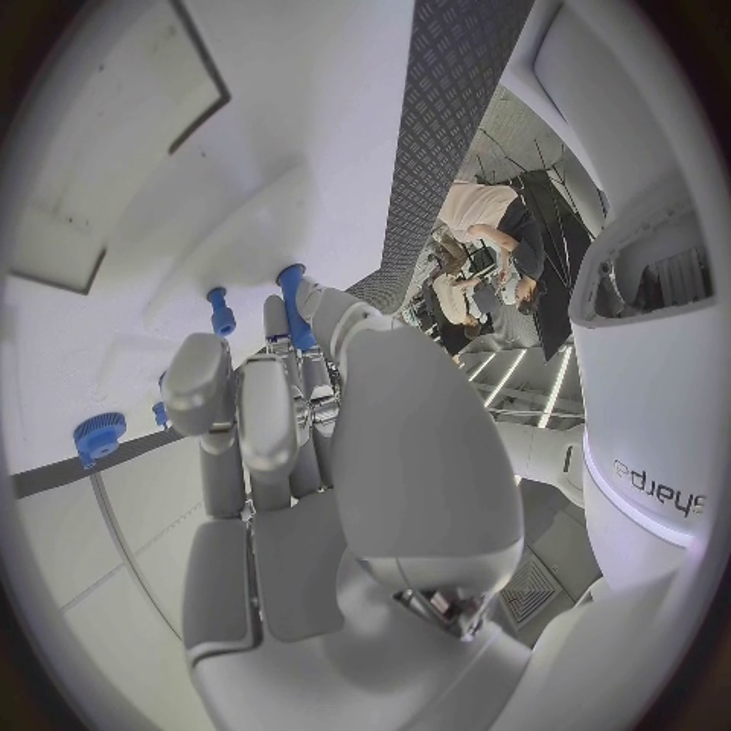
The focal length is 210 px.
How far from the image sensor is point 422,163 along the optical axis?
109 mm

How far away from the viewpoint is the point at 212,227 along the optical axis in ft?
0.21

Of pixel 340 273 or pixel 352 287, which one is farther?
pixel 352 287

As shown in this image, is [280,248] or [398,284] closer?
[280,248]

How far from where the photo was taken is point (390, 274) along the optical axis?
0.28 metres

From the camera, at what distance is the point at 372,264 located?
21.3 centimetres

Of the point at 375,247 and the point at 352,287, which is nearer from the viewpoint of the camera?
the point at 375,247

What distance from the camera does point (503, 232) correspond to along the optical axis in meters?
1.08

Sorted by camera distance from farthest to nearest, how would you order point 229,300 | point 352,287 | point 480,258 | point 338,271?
point 480,258 > point 352,287 > point 338,271 > point 229,300

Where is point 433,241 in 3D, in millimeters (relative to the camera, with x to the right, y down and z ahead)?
(782, -1037, 1920)

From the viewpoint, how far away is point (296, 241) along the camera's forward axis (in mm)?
111

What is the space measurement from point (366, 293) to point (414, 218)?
13.1 cm

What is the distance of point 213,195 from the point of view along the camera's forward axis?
0.180 ft

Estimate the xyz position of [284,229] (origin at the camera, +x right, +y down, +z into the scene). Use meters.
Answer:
(-0.040, -0.059, 0.097)

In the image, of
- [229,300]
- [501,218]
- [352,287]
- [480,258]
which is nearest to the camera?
[229,300]

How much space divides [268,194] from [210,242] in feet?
0.10

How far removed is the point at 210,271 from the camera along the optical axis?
84mm

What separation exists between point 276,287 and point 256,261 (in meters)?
0.03

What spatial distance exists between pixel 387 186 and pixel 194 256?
4.61 inches

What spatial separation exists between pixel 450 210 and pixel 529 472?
141.2 cm

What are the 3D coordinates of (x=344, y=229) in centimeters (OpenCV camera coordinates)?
(-1.0, -7.6, 13.1)

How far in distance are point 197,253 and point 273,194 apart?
0.133 feet

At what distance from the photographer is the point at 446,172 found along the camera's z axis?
0.13 metres
